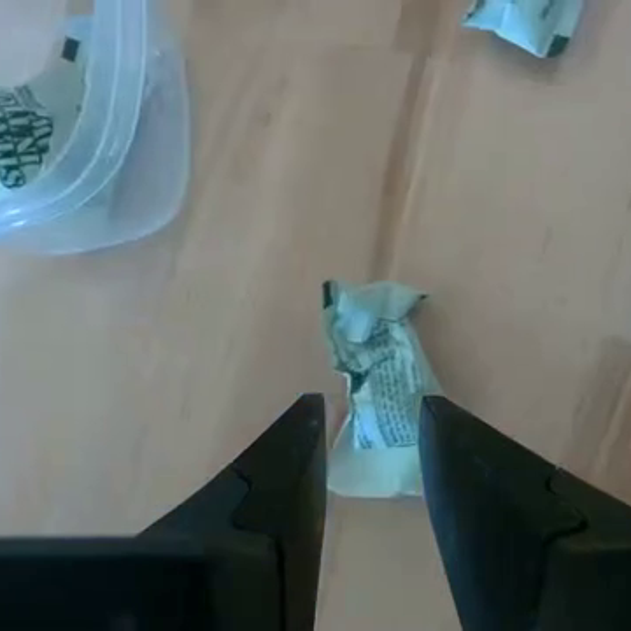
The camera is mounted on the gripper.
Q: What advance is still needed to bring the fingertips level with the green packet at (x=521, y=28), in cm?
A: approximately 6.4 cm
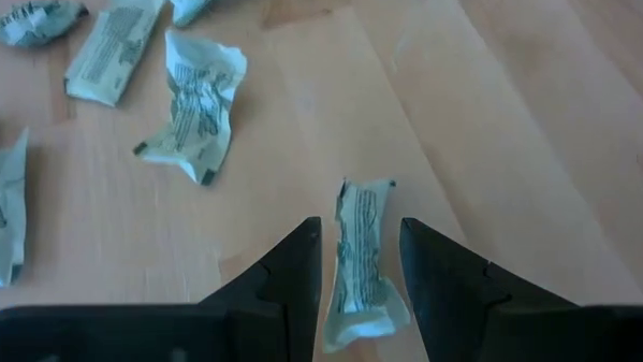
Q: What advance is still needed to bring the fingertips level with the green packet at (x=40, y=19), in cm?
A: approximately 7.0 cm
